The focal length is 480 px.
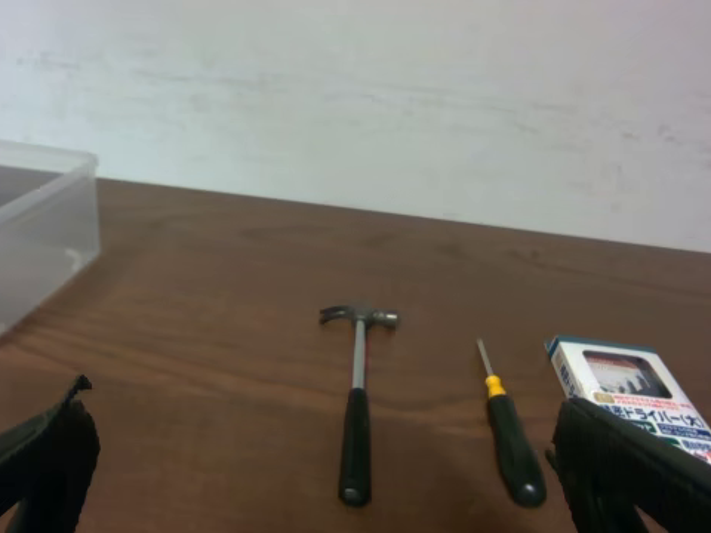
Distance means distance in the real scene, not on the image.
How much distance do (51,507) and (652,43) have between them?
2.013ft

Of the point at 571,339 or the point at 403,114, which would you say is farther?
the point at 403,114

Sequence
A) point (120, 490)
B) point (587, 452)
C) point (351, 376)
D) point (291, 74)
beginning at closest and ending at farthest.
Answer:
1. point (587, 452)
2. point (120, 490)
3. point (351, 376)
4. point (291, 74)

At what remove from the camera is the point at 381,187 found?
0.601 meters

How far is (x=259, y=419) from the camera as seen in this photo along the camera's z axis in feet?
1.020

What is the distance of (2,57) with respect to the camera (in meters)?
0.544

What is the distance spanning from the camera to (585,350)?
386 mm

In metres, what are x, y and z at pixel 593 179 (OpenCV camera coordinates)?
(0.276, -0.101, 0.580)

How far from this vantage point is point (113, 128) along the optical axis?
581mm

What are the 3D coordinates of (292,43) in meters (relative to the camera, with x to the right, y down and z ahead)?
(-0.069, -0.244, 0.520)

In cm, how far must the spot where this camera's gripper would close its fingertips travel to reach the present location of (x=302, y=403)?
24.3

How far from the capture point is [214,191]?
0.620 metres

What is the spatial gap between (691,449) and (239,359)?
0.984 feet

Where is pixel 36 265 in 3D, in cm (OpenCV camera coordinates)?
(-25.5, -0.1, 36.5)

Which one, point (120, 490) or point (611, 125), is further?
point (611, 125)

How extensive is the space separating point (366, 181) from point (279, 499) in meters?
0.411

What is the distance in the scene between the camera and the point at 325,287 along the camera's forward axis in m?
0.457

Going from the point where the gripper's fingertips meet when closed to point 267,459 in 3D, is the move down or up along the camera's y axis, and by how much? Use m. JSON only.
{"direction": "down", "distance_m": 0.082}

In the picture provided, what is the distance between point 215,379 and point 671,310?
17.49 inches

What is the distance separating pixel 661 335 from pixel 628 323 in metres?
0.027

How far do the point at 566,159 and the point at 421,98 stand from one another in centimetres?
18.2

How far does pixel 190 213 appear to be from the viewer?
0.559 metres

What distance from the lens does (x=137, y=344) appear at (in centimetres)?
35.6

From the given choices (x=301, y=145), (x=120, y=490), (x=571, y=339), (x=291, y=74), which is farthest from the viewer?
(x=301, y=145)

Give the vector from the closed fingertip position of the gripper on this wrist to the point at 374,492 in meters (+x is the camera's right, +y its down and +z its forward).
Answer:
(0.018, 0.095, 0.182)

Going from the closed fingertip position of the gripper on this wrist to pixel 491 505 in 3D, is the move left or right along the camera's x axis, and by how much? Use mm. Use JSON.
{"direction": "right", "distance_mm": 84}

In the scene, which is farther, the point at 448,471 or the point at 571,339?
the point at 571,339
